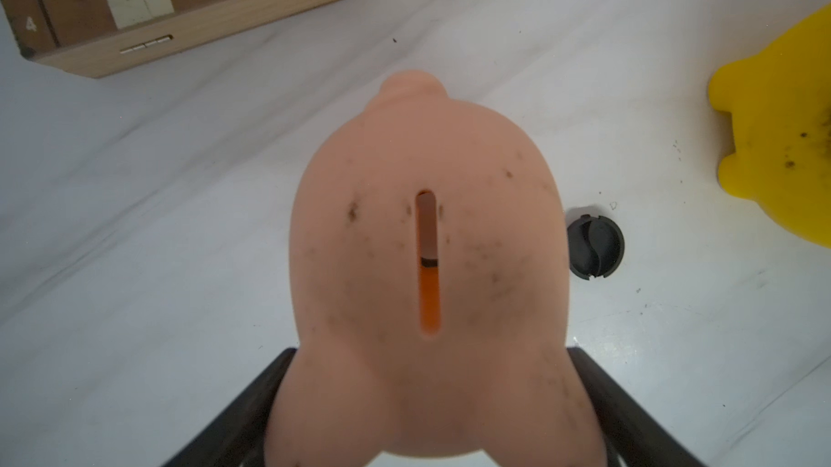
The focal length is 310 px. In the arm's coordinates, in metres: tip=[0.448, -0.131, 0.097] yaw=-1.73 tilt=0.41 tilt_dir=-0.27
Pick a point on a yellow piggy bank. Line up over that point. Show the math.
Yellow piggy bank: pixel (797, 94)
Going straight down, the gripper lands at: (434, 366)
Offset right in the image ≈ 0.155 m
Offset up in the image ≈ 0.087 m
Image right, in the arm's axes = (cos(yaw), sin(yaw)) = (cos(-1.73), sin(-1.73)) = (-0.159, -0.987)
Image up, in the arm's axes = (-sin(yaw), cos(yaw)) = (0.987, -0.159)
Move = offset right × image right + offset up × image up = 0.155 × (-0.159, -0.987) + 0.087 × (0.987, -0.159) = (0.061, -0.167) m
Target = tip + move = (0.448, -0.131) + (0.061, -0.167) = (0.509, -0.298) m
Length of the move = √(0.061² + (-0.167)²) = 0.178 m
Already lined up (within 0.02 m)? 0.178 ≥ 0.02, so no
